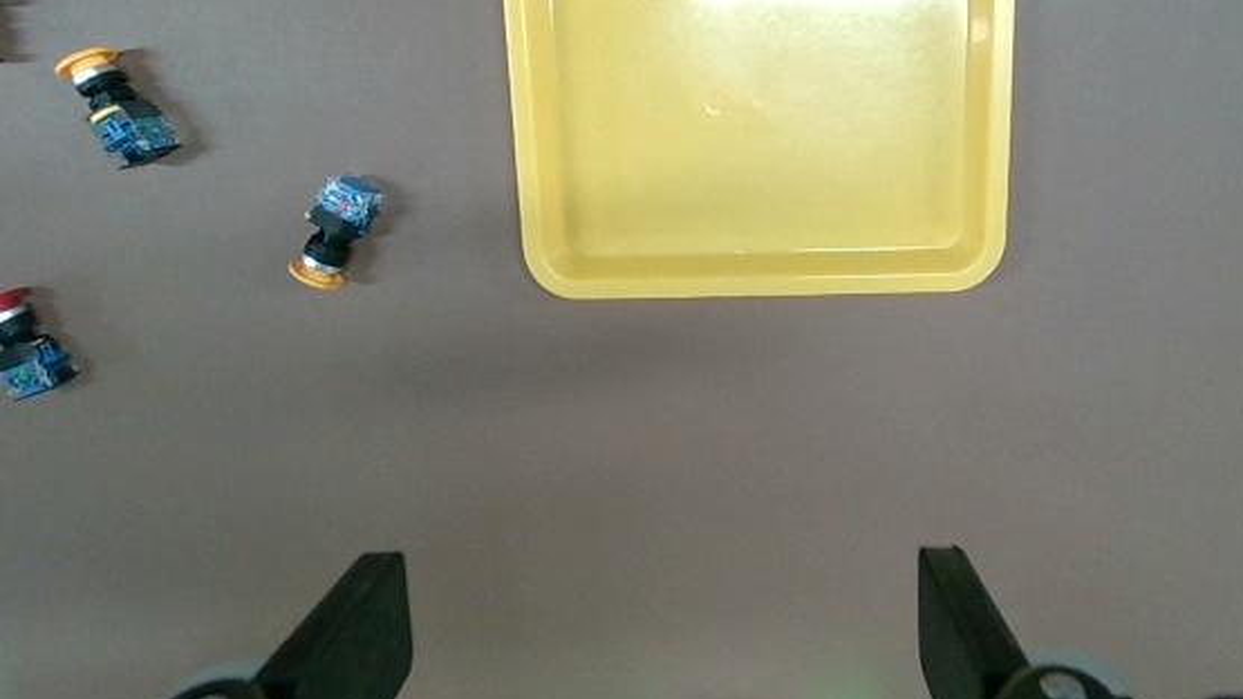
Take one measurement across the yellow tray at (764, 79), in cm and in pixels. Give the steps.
Real span ≈ 33.2 cm
Edge pixels: (512, 101), (1009, 88)
Span in pixels = sqrt((1009 - 512)^2 + (101 - 88)^2) = 497 px
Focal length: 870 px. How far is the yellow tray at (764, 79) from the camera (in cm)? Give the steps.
Distance = focal length * real span / span in pixels = 870 * 33.2 / 497 = 58.1 cm
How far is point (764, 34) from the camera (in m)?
0.592
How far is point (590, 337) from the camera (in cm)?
64.5
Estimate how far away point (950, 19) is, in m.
0.583
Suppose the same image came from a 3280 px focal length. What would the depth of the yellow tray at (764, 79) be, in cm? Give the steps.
Distance = focal length * real span / span in pixels = 3280 * 33.2 / 497 = 219.1 cm
